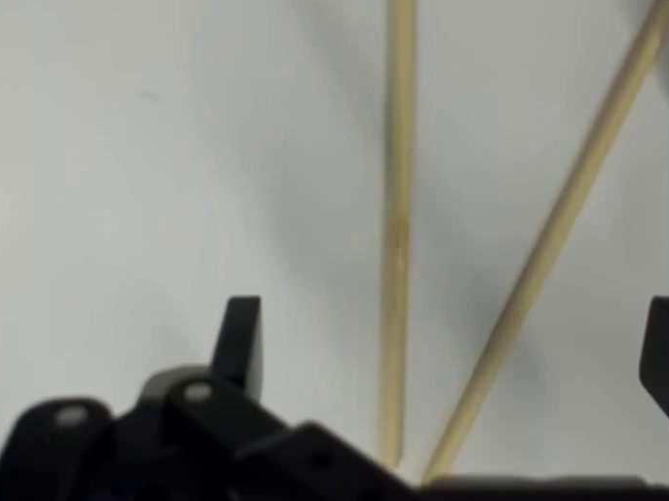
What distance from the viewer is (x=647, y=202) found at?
194 mm

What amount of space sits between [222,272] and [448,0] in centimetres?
9.3

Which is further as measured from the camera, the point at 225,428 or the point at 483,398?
the point at 483,398

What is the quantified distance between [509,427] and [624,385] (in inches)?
1.34

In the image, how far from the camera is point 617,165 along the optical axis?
193 millimetres

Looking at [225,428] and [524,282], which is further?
[524,282]

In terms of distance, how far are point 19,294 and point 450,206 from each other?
4.70 inches

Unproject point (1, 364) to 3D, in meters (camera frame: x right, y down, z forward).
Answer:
(-0.092, 0.031, 0.193)

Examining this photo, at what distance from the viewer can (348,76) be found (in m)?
0.19

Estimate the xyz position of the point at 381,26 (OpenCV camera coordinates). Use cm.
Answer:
(1.2, -5.9, 18.5)

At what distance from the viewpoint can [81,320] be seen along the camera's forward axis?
7.58 inches

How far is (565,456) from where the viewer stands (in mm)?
204

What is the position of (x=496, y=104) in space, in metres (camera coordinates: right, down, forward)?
(0.043, -0.039, 0.189)

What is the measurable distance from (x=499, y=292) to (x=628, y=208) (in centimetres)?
4.2

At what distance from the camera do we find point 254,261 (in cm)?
19.2

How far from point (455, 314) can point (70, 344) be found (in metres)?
0.11

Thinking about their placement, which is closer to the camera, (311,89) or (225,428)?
(225,428)

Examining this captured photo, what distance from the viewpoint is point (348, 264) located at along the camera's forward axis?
19.3cm

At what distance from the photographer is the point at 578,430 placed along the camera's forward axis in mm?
203

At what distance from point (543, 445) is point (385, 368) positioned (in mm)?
51

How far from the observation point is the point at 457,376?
0.20 metres
